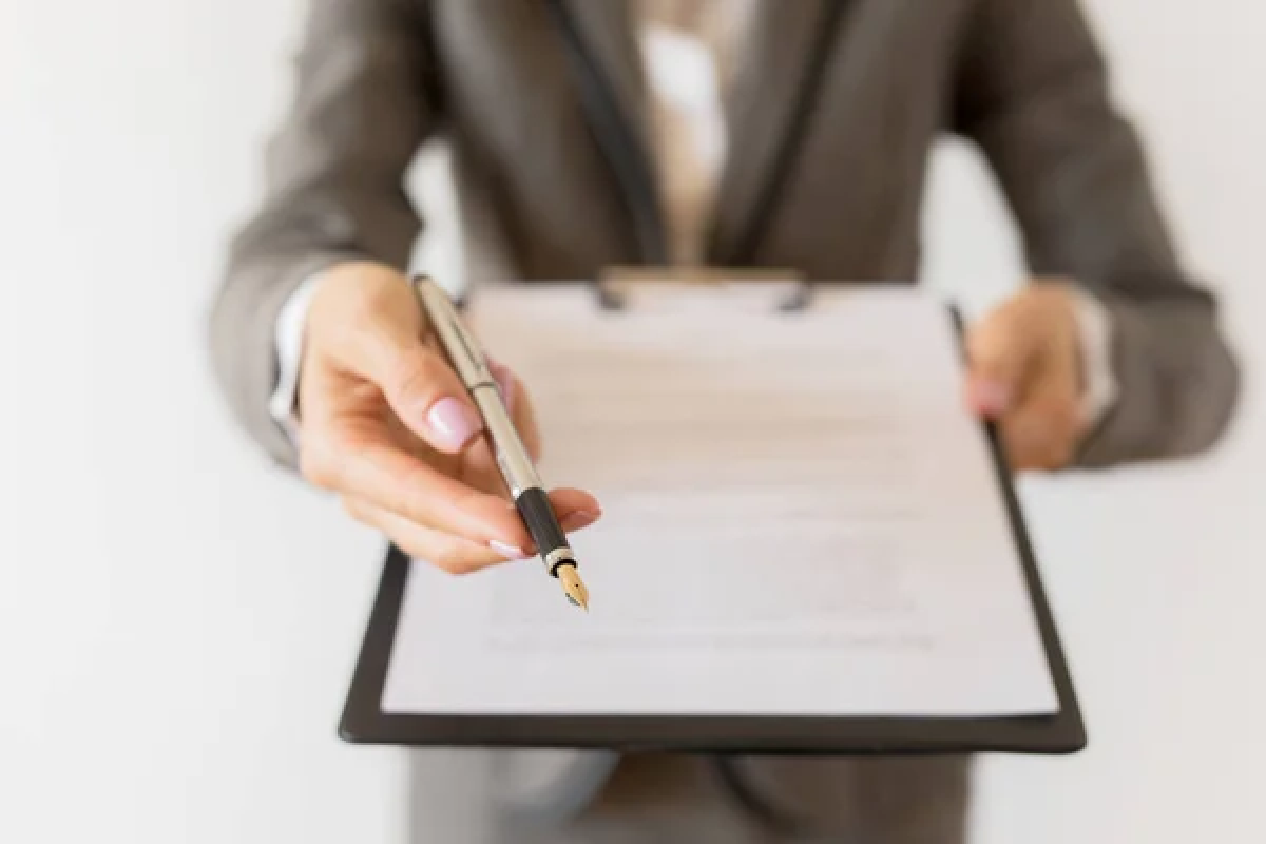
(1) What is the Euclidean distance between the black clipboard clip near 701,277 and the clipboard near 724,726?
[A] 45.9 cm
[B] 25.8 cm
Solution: [B]
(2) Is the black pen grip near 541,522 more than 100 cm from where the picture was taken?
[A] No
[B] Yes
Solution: [A]
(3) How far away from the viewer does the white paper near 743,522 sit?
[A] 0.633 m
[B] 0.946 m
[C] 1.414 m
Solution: [A]
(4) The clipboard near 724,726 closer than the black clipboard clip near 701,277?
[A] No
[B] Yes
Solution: [B]
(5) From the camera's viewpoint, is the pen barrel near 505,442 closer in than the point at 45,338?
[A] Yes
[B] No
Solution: [A]
